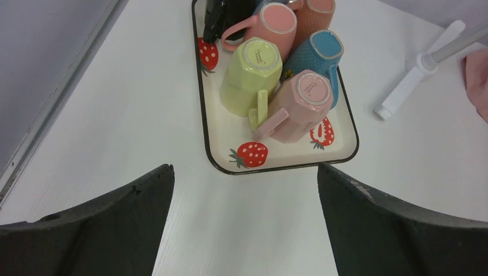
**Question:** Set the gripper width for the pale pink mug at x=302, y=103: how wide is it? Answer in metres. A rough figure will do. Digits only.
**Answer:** 0.07

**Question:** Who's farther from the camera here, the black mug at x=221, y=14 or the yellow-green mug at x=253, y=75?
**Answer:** black mug

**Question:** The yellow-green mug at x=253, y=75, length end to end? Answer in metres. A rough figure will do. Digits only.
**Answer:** 0.12

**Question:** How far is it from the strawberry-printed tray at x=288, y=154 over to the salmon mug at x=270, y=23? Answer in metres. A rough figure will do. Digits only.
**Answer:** 0.20

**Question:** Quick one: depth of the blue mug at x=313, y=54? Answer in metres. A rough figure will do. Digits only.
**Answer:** 0.36

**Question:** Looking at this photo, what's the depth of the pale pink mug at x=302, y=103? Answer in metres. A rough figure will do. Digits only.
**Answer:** 0.32

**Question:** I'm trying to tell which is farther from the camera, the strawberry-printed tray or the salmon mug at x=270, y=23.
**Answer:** strawberry-printed tray

